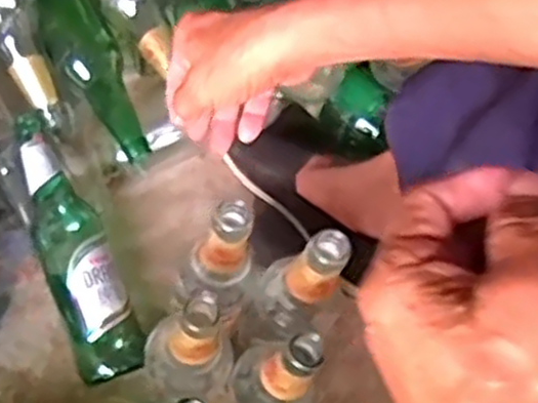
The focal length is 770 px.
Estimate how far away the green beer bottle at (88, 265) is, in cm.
72.5
